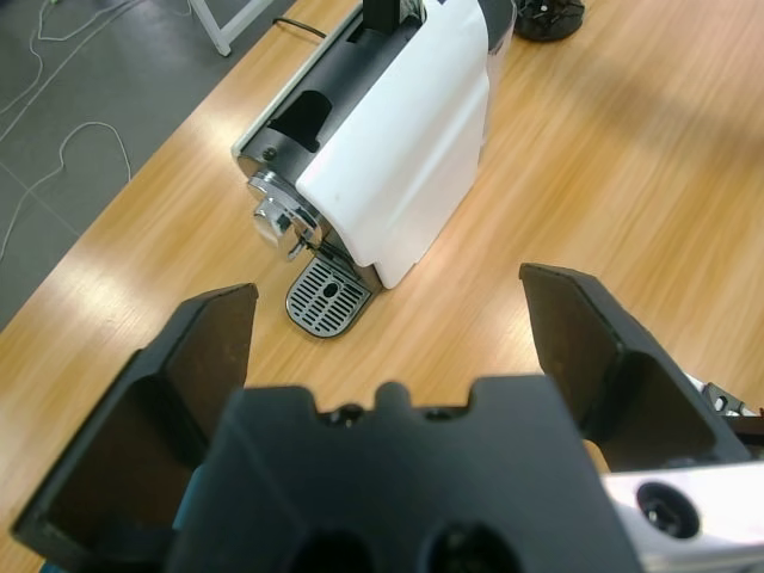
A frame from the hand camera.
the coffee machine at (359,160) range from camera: 22.7cm
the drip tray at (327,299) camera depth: 39.7cm
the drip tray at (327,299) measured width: 8.2cm
